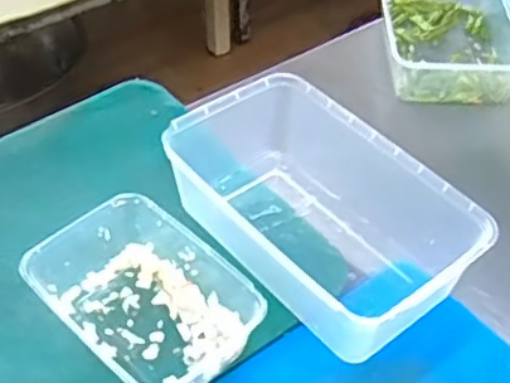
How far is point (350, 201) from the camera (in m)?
0.607
